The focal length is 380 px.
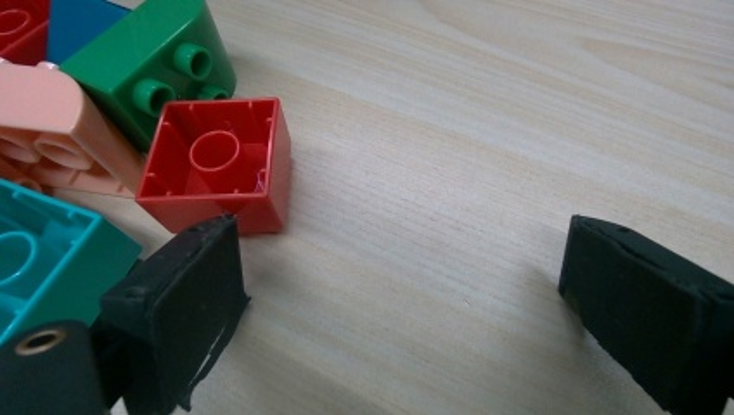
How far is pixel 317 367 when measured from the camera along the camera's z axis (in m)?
0.093

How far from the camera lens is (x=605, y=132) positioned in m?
0.126

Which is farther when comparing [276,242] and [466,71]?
[466,71]

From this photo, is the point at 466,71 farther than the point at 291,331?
Yes

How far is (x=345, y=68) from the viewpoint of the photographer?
14.2 cm

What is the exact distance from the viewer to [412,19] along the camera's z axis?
0.512 feet

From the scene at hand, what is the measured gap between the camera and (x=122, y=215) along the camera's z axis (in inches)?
4.46

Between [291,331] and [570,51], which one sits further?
[570,51]

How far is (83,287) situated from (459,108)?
0.121 m

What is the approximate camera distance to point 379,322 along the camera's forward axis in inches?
3.85

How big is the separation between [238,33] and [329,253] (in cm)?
10.5

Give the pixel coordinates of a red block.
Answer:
(217, 165)

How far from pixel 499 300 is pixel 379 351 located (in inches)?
1.36

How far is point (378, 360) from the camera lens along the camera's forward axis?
9.4 cm

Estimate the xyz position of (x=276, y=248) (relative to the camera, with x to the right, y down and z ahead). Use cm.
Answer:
(-2.6, 1.2, 10.8)

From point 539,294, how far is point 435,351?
0.107 ft

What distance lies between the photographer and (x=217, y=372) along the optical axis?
9.3 centimetres

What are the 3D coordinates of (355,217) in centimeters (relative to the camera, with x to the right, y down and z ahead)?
(-0.3, 0.3, 11.2)
